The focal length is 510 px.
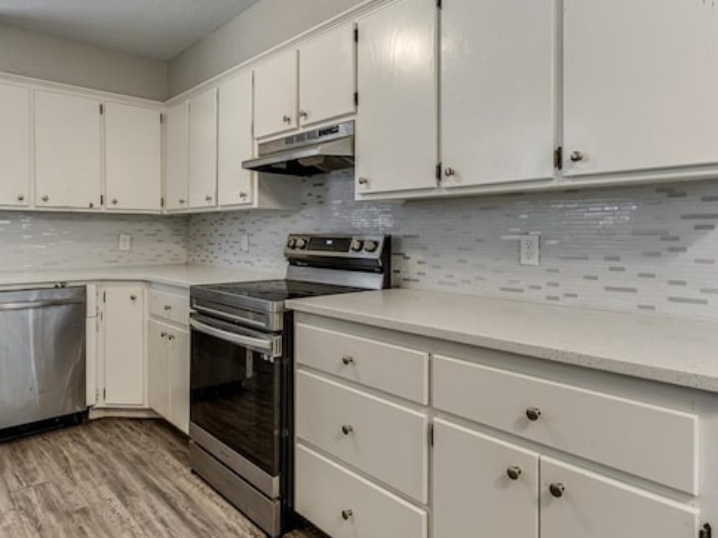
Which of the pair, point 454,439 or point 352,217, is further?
point 352,217

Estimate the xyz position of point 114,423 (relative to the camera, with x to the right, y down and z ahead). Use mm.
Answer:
(-1502, 944, 3122)

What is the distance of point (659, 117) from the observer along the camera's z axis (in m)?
1.30

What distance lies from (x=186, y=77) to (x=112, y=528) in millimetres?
2856

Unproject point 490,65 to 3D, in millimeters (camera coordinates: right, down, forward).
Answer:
(424, -660, 1642)

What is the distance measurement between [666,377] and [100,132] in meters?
3.47

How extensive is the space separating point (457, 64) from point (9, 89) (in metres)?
2.77

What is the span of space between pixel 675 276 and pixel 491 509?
0.86 metres

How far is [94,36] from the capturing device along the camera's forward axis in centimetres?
324

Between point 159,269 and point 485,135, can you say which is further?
point 159,269

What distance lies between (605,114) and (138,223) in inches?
132

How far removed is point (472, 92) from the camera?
1.70 m

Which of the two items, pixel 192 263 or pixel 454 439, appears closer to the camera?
pixel 454 439

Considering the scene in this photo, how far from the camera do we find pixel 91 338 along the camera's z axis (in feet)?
9.93

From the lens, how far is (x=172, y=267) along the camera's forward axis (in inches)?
148

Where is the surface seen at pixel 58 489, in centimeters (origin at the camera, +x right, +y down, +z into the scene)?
(-137, 100, 231)

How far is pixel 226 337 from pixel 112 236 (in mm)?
2004

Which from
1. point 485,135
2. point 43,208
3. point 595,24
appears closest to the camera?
point 595,24

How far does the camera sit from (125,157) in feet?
11.3

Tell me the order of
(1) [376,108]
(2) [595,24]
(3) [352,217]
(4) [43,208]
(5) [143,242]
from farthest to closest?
(5) [143,242] → (4) [43,208] → (3) [352,217] → (1) [376,108] → (2) [595,24]

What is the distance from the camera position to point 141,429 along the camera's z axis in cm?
306

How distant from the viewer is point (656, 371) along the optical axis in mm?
1017

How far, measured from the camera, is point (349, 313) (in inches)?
66.3
